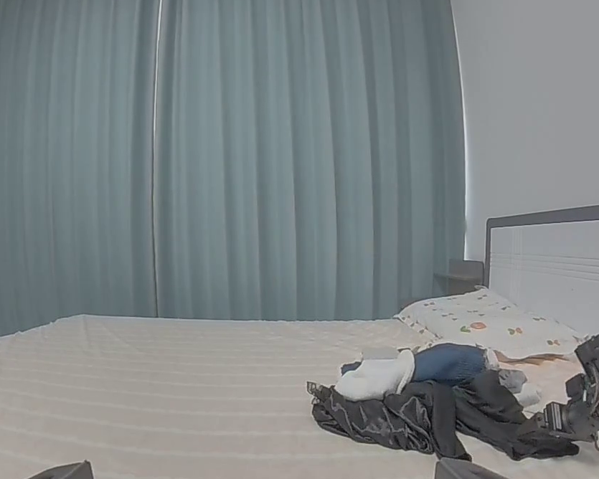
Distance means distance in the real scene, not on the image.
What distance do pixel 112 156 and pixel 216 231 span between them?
0.768 metres

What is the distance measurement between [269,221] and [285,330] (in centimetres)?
72.7

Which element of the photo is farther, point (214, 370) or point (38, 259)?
point (38, 259)

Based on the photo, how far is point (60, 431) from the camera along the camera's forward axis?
1.776 ft

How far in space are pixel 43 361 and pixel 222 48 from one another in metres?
1.839

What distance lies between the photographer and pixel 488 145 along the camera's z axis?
168.5 centimetres

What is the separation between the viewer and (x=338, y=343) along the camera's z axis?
124.0 centimetres

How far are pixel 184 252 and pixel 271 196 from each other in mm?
568

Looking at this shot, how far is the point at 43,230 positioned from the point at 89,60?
3.605ft

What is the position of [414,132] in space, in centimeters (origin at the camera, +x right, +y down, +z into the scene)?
(63.1, -58.9, 199.4)

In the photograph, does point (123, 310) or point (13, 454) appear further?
point (123, 310)

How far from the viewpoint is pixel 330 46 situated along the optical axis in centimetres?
199.2

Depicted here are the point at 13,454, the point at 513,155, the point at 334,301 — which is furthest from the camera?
the point at 334,301

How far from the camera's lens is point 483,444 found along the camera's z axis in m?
0.551

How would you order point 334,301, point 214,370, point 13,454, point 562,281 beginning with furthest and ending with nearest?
point 334,301 → point 562,281 → point 214,370 → point 13,454

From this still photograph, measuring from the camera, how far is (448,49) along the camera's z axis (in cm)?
198.0

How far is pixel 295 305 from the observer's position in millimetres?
1974

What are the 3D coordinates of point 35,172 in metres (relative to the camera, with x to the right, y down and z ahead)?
(-1.633, -0.464, 1.995)

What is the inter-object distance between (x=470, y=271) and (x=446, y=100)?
3.107 ft

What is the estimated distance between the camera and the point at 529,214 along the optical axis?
1313mm

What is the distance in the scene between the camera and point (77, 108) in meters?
1.997

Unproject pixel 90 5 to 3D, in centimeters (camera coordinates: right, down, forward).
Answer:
(-130.2, -156.6, 200.3)

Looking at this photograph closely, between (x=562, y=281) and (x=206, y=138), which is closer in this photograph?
(x=562, y=281)
